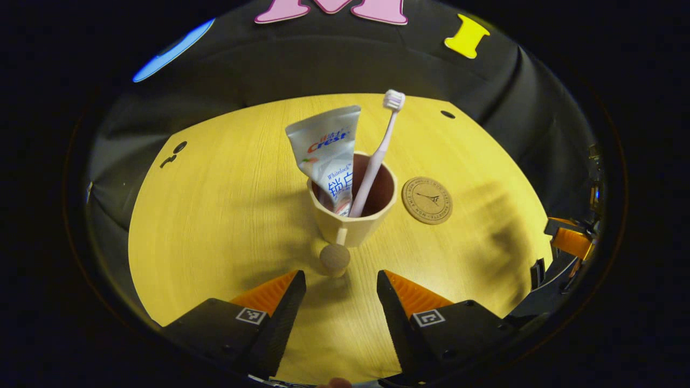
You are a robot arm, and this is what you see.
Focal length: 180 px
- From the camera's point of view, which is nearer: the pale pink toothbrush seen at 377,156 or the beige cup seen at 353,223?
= beige cup
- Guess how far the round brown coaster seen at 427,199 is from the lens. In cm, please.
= 24.7
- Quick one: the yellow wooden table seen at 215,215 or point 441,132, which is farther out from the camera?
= point 441,132
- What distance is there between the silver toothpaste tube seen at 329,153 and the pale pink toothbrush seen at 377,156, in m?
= 0.055
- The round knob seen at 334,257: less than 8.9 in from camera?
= Yes
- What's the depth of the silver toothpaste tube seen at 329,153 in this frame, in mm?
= 107
